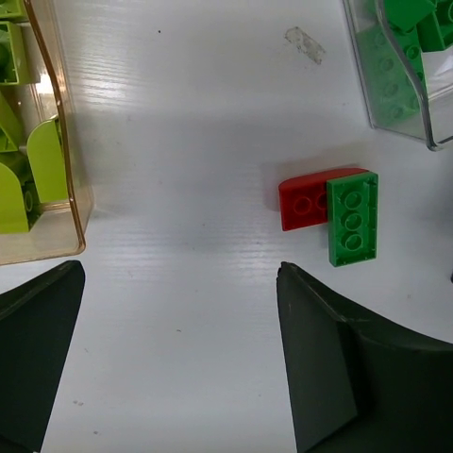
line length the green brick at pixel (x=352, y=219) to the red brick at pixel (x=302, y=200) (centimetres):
3.8
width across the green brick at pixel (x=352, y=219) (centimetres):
3.6
